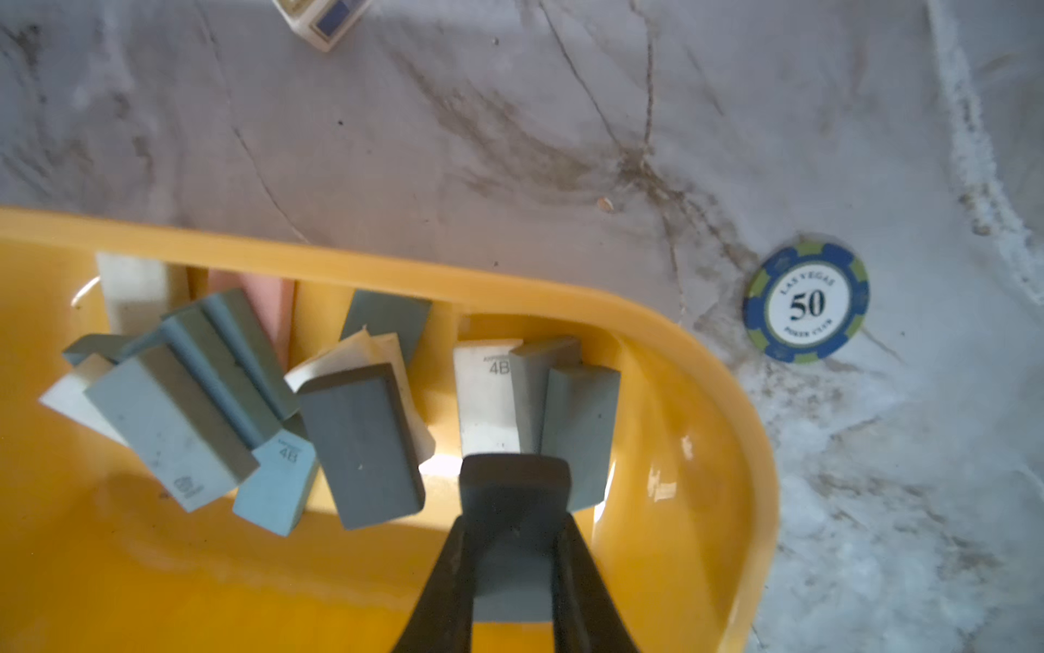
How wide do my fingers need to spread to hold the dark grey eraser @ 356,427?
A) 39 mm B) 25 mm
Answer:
B
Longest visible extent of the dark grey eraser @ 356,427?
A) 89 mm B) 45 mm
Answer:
B
